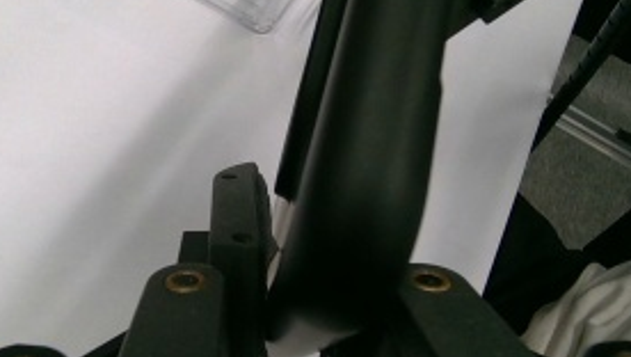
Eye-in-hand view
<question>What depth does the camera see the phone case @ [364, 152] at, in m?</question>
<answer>About 0.059 meters from the camera.</answer>
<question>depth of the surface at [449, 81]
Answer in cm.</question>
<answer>That's 31.7 centimeters.</answer>
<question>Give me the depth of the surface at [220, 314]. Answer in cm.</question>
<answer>Roughly 6.7 centimeters from the viewpoint.</answer>
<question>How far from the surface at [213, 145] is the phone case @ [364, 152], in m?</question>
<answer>About 0.202 meters.</answer>
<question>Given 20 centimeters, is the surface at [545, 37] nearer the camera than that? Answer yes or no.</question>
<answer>No.</answer>
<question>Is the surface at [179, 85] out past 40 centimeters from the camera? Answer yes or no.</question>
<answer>No.</answer>
